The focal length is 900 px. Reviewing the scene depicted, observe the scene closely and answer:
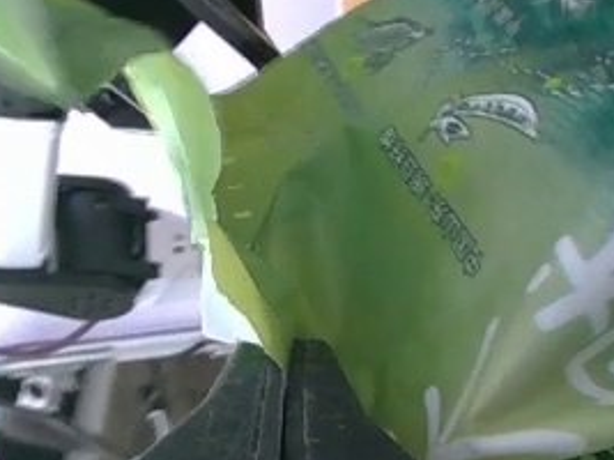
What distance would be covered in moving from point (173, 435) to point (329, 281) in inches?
2.38

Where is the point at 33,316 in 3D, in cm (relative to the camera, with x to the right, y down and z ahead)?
(-33.6, 10.6, 110.6)

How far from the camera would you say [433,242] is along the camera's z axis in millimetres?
152

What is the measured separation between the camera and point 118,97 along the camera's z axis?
323mm

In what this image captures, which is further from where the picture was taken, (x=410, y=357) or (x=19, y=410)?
(x=19, y=410)

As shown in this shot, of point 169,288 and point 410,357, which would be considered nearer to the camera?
point 410,357

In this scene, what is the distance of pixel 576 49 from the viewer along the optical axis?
6.87 inches

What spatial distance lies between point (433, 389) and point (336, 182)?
0.04 metres

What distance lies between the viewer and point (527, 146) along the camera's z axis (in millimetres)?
157

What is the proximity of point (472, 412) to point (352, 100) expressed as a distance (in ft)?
0.23

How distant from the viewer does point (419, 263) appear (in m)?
0.15

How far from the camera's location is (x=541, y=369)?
139mm

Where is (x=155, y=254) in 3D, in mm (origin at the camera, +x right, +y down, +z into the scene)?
(-111, 18, 660)

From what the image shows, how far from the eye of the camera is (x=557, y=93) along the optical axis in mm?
165

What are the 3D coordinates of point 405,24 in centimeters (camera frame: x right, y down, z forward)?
(2.1, -4.5, 19.6)

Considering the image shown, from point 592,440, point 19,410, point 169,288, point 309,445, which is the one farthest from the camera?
point 19,410

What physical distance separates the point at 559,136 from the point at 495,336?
1.51 inches

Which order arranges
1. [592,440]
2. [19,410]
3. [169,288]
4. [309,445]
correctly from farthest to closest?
[19,410] → [169,288] → [592,440] → [309,445]

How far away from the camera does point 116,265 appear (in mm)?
636

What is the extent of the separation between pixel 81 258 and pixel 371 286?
505 millimetres

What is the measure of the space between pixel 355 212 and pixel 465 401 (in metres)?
0.04

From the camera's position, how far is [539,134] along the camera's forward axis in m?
0.16

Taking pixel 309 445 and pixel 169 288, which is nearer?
pixel 309 445
